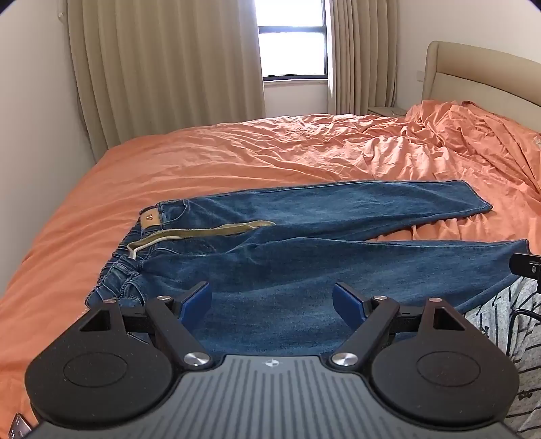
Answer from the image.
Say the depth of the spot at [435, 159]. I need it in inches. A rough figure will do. 30
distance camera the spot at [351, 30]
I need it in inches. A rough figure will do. 56
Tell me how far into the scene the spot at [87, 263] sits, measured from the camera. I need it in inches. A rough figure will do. 17
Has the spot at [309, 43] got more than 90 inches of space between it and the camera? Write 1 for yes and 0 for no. 0
